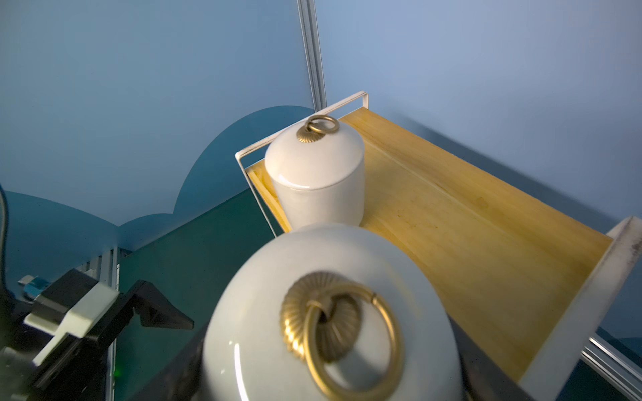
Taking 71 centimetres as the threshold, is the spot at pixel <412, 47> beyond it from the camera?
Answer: no
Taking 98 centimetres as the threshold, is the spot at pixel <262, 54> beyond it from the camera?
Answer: no
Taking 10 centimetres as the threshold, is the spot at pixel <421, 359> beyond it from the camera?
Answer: no
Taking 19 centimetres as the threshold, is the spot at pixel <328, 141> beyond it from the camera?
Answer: no
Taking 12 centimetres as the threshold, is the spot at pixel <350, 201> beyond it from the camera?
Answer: yes
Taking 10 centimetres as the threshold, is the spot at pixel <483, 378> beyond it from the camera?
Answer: no
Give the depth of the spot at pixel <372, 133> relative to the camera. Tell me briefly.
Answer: The estimated depth of the spot at pixel <372, 133> from the camera is 28.4 centimetres.
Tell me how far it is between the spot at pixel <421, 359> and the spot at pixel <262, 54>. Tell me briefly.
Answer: Straight-line distance, the spot at pixel <421, 359> to the spot at pixel <262, 54>: 65.3 centimetres.
